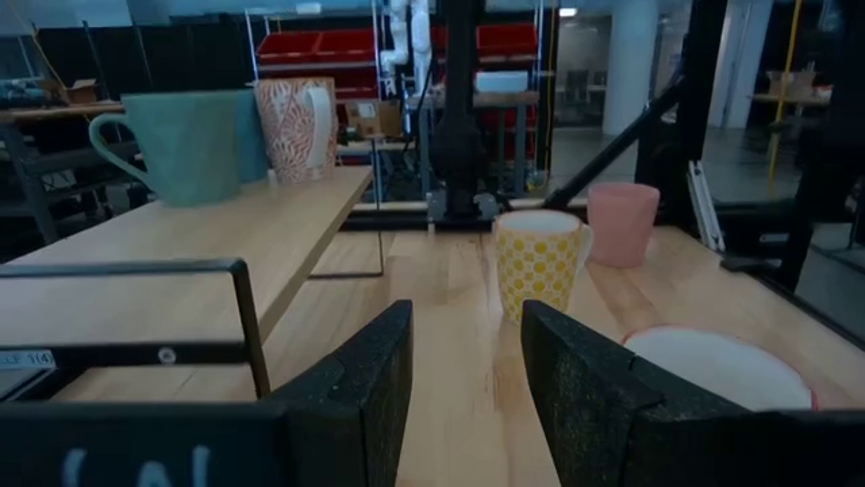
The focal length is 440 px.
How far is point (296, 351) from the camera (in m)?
0.408
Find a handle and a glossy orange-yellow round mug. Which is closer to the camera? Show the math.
Handle: at (316, 99), depth: about 46.0 cm
Glossy orange-yellow round mug: at (542, 236), depth: about 41.8 cm
Compare the depths: 41.8 < 46.0
Closer: glossy orange-yellow round mug
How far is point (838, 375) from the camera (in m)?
0.352
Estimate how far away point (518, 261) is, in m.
0.438
